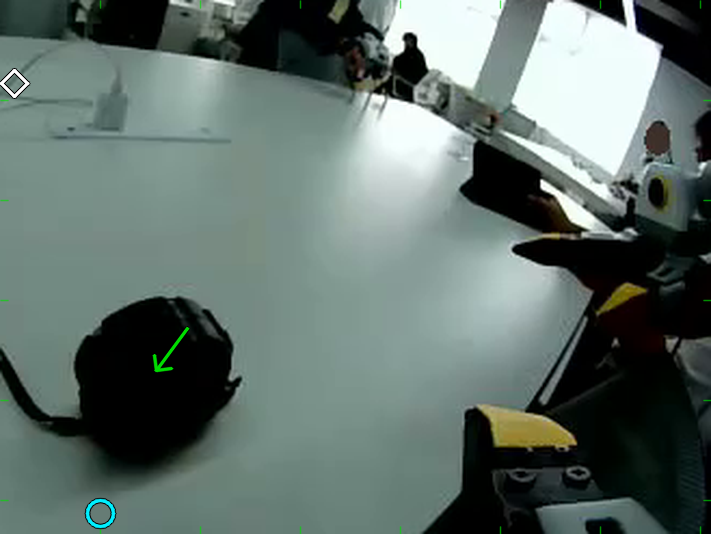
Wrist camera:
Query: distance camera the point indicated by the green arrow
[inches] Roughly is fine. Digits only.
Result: 8
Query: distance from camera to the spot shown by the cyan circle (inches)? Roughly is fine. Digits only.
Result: 7
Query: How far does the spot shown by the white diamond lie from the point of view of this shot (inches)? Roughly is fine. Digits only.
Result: 21
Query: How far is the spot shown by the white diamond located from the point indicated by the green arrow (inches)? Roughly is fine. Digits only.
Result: 26
